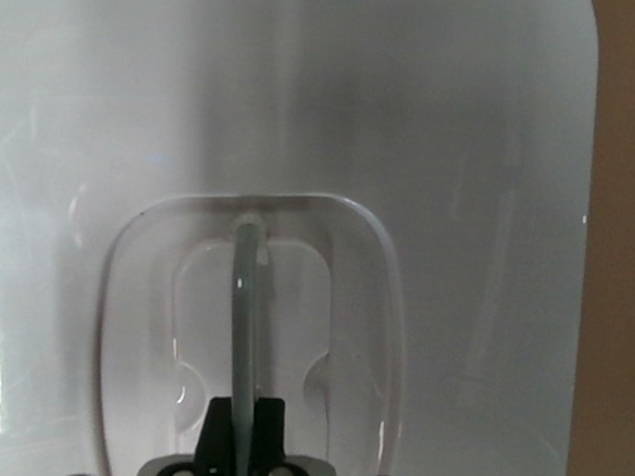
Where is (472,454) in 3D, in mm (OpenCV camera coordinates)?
(55, 78, 214)

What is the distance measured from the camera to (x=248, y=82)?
182mm

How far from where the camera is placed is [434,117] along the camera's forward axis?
19.6cm

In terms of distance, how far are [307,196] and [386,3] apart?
67 mm

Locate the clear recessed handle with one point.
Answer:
[247,282]

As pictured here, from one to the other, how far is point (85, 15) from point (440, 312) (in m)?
0.15

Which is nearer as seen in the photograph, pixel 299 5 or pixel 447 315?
pixel 299 5

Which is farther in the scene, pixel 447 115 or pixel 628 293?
pixel 628 293

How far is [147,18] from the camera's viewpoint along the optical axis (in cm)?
17.2

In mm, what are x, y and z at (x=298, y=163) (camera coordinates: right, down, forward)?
(-7, -25, 191)

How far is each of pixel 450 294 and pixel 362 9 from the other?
10.1cm

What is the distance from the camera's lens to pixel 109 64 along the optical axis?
173 millimetres

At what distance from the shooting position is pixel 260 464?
0.411 feet

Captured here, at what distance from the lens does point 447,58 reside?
19.2cm

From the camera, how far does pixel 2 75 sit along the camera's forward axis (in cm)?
16.5

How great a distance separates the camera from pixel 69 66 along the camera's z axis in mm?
170

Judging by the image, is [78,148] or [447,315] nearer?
[78,148]
